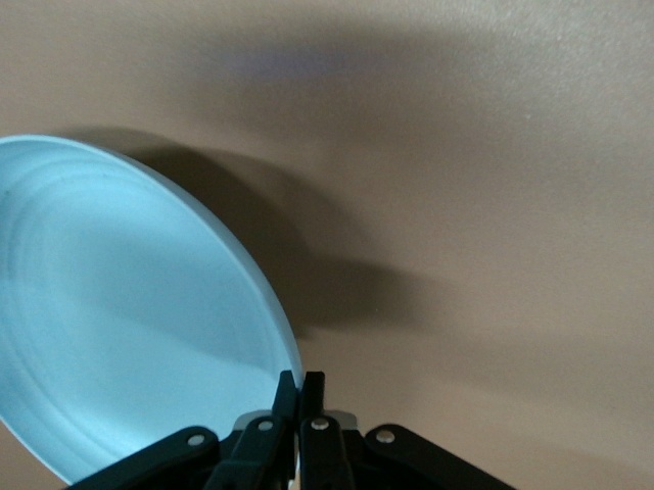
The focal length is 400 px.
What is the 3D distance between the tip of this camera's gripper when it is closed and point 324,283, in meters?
0.050

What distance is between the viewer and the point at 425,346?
0.193 m

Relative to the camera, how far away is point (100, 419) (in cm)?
22.0

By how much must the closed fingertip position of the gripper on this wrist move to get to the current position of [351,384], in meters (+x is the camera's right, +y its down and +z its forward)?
(0.022, 0.015, 0.050)

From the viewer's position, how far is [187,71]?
0.159m

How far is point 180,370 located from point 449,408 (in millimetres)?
142

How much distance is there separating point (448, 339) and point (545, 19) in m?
0.134

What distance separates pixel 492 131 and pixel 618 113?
0.134 ft

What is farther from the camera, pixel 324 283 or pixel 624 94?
pixel 324 283

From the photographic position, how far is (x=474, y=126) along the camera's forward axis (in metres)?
0.146

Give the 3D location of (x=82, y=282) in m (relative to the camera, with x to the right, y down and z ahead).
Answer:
(-0.124, 0.018, 0.197)

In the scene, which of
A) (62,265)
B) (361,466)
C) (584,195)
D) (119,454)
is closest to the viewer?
(361,466)

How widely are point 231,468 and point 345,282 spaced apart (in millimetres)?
107

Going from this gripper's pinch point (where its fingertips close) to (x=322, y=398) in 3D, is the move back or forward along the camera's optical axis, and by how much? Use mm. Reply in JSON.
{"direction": "back", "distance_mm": 28}

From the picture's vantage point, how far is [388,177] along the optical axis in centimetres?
16.1

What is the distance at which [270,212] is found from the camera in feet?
0.590

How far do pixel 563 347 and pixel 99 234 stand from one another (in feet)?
0.716

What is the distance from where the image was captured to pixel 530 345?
0.181m

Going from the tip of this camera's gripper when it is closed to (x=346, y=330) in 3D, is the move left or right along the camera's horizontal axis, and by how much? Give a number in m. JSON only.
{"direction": "right", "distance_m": 0.020}

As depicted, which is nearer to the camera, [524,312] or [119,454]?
[524,312]

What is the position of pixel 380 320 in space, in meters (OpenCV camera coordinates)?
(0.025, 0.036, 0.192)

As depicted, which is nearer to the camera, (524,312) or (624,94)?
(624,94)

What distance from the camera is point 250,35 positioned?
0.486ft

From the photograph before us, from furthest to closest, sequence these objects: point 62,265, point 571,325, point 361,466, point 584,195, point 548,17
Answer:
point 62,265
point 571,325
point 584,195
point 548,17
point 361,466

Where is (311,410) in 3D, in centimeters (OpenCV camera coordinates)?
(-0.6, 5.3, 12.7)

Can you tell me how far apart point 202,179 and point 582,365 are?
7.62 inches

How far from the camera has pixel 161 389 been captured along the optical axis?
0.695 ft
